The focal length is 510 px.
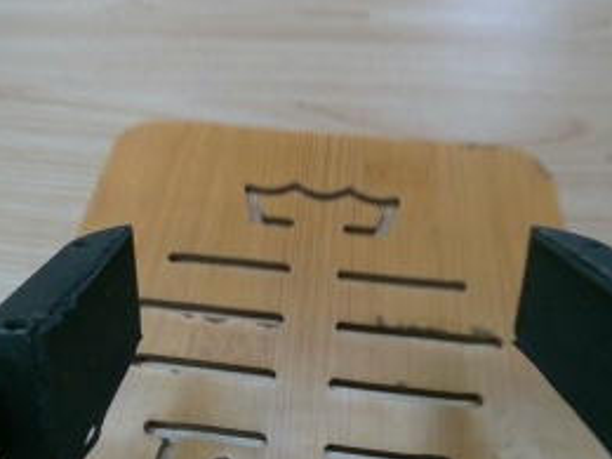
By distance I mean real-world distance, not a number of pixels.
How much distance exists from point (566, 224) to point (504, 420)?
0.064 meters

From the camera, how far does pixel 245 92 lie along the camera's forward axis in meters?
0.186

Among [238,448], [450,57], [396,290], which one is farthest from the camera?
[450,57]

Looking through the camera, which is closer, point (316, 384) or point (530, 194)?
point (316, 384)

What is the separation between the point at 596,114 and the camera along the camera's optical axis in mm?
182

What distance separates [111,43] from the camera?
20.2 centimetres

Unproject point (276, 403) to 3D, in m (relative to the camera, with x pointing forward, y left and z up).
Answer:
(0.124, 0.007, -0.042)

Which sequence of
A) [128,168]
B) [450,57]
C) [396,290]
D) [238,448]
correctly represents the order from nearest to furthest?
[238,448] < [396,290] < [128,168] < [450,57]

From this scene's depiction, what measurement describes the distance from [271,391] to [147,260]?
52mm

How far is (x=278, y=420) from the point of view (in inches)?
4.80

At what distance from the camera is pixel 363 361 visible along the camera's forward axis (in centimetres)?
13.0

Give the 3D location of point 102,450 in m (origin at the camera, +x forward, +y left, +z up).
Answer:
(0.117, 0.047, -0.051)

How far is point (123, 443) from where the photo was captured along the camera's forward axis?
11.8cm

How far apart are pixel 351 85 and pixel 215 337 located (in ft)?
0.350

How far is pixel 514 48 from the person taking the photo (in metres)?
0.203

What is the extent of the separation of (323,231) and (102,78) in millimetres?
108

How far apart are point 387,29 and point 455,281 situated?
0.382 ft

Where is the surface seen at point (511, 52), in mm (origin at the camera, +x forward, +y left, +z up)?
(201, -80, 69)

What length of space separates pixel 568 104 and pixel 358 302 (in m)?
0.112

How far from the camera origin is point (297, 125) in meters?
0.177

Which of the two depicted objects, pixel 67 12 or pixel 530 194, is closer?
pixel 530 194

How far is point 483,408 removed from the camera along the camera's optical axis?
12.4 centimetres
